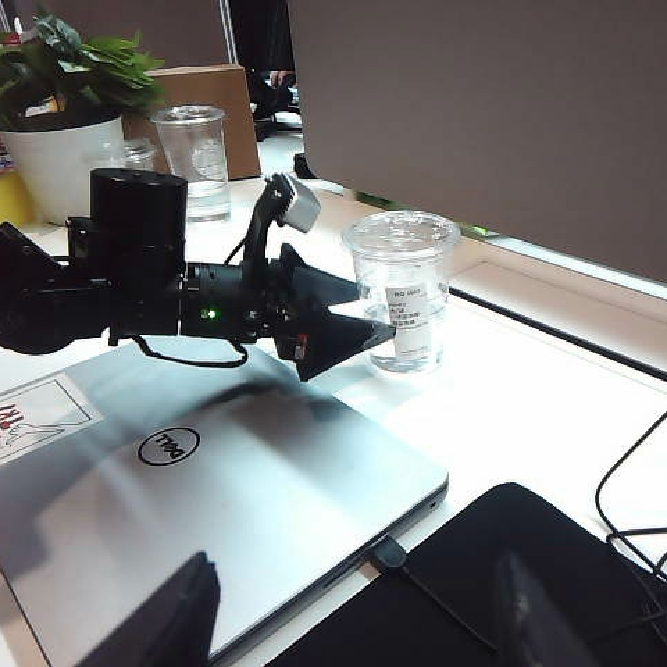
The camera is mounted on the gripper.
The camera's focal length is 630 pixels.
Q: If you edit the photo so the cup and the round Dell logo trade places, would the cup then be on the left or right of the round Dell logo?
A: Left.
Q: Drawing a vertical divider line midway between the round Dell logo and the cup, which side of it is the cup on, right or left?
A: Right.
